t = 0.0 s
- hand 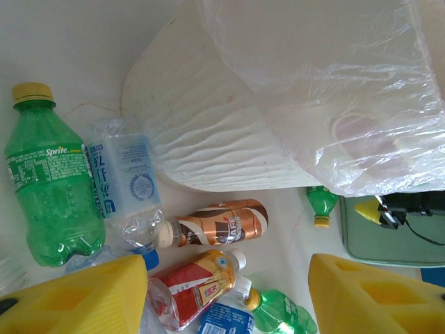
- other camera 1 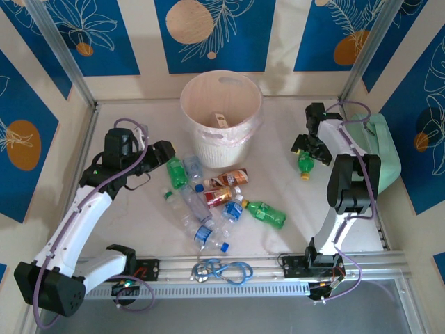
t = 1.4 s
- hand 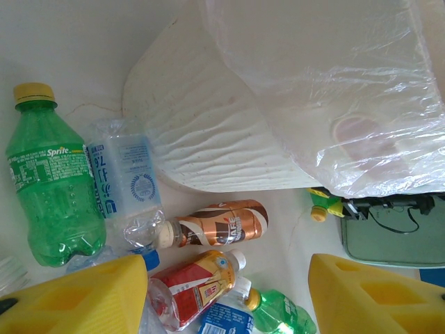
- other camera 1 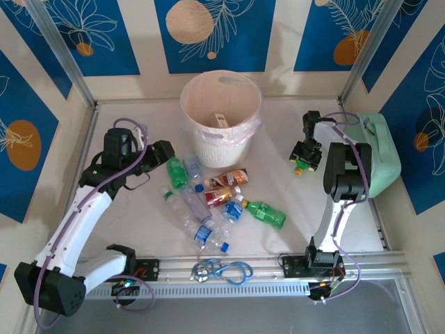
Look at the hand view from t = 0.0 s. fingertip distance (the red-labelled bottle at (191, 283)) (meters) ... 0.23
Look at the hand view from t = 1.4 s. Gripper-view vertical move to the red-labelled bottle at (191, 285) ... down
